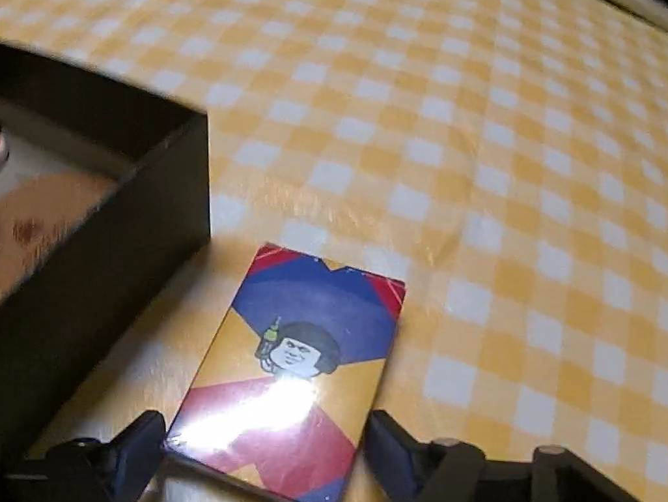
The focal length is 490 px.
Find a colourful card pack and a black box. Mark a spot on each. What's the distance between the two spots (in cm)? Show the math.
Colourful card pack: pixel (278, 402), depth ≈ 13.3 cm
Black box: pixel (3, 384), depth ≈ 12.7 cm
Offset in the image plane ≈ 8.2 cm
Depth offset = 13.3 - 12.7 = 0.6 cm
Distance = √(offset in the image plane² + depth offset²) = √(8.2² + 0.6²) = 8.2 cm
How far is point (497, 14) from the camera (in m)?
0.315
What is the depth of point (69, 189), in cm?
21.1
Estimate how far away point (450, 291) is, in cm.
19.7
